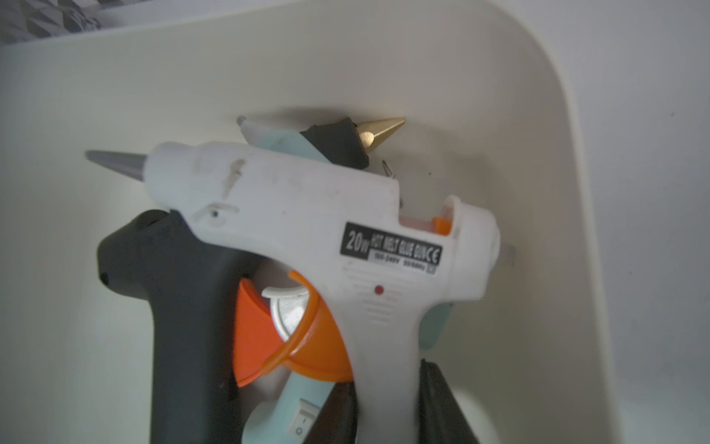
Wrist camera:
The dark gun at [181, 308] sideways from the fingers: how far (cm)?
left by 8.2
What is the depth gap between the gripper fingertips and the dark gun at [181, 308], along the approach direction only (cm)? Number only.
1.8
